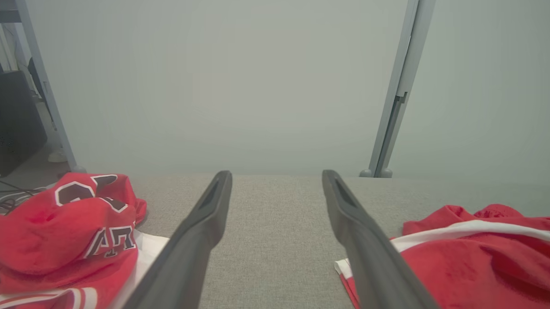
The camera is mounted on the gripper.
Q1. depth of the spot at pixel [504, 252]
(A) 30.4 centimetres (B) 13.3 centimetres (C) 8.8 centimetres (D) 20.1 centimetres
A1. (D) 20.1 centimetres

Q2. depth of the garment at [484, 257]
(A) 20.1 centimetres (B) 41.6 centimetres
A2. (A) 20.1 centimetres

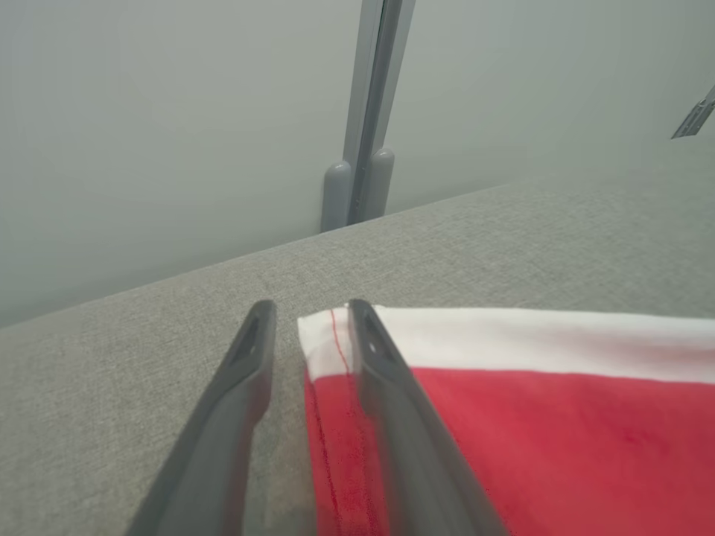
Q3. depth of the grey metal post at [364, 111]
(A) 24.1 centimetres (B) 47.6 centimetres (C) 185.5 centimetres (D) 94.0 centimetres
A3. (B) 47.6 centimetres

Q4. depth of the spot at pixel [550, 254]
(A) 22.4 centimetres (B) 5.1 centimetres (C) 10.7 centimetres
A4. (A) 22.4 centimetres

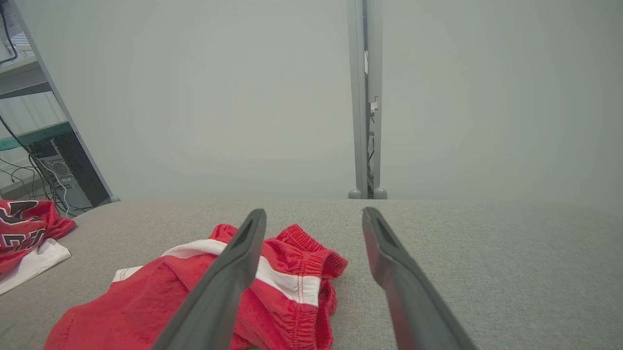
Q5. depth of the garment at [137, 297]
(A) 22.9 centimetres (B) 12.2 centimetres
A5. (A) 22.9 centimetres

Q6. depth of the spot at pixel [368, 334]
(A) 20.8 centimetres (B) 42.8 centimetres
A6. (A) 20.8 centimetres

